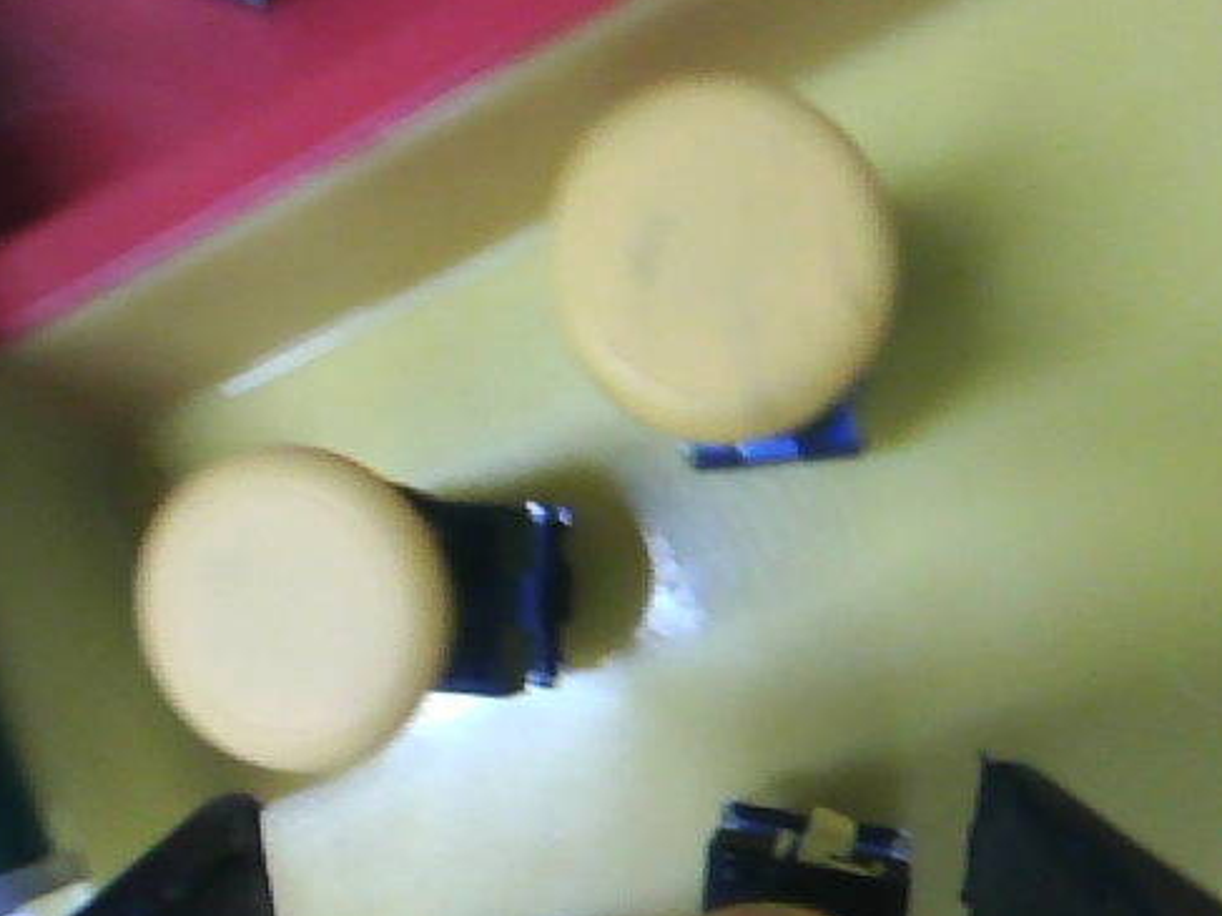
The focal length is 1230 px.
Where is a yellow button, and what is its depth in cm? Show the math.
Location: (723, 227)
Endpoints: (696, 80), (755, 434)
Apparent span = √((755 - 696)² + (434 - 80)²) = 359 px
Physical span ≈ 3.9 cm
Distance from the camera = focal length × physical span / apparent span = 1230 × 3.9 / 359 = 13.4 cm
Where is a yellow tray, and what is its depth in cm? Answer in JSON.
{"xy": [1112, 555], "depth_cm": 19.6}
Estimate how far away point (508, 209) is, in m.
0.211
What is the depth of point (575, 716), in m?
0.216
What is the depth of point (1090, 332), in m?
0.197
